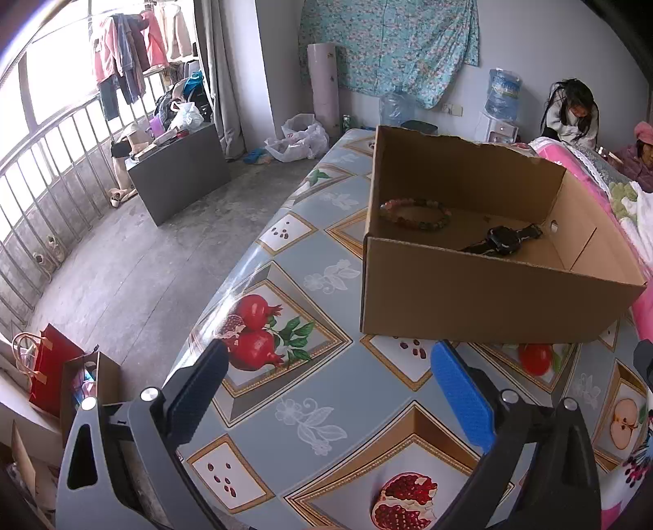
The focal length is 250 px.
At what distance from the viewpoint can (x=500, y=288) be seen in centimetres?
13.0

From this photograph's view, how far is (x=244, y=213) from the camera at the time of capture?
3.717ft

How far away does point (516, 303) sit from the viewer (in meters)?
0.137

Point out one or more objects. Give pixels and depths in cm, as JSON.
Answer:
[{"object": "fruit-print tablecloth", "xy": [302, 261], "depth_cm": 27.4}]

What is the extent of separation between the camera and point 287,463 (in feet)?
0.482

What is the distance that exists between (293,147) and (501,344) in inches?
57.44

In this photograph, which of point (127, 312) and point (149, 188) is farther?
point (149, 188)

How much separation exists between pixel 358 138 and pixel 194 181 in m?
1.067

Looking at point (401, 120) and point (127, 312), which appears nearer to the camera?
point (127, 312)

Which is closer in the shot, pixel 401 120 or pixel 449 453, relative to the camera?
pixel 449 453

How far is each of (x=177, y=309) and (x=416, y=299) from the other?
90.6 centimetres

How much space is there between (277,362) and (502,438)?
0.183 meters

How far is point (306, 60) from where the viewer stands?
4.417ft

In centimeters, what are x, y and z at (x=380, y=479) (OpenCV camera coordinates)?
(3.9, 14.8, 13.3)

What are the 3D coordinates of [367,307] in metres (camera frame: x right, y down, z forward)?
(0.029, 0.024, 0.180)

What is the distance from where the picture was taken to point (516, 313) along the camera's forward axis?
5.73 inches

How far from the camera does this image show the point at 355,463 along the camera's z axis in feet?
0.472

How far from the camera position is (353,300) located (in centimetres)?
23.7
